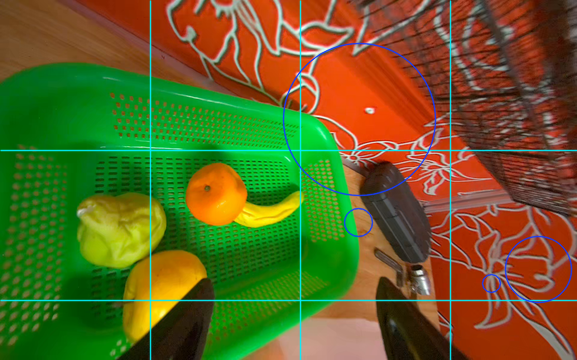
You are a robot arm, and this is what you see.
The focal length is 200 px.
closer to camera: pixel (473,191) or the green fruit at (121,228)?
The green fruit at (121,228) is the nearer one.

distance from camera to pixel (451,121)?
Depth: 40.7cm.

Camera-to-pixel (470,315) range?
62.4cm.

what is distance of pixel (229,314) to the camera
Pixel (229,314) sits about 22.9cm away.

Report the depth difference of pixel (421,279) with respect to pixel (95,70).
Close to 36.8cm.

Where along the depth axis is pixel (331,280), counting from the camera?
29.8cm.

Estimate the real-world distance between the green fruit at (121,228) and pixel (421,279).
Estimated: 65.9cm.

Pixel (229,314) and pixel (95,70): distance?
Approximately 26.1cm.

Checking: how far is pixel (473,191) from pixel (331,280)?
About 67.1cm, straight-line.

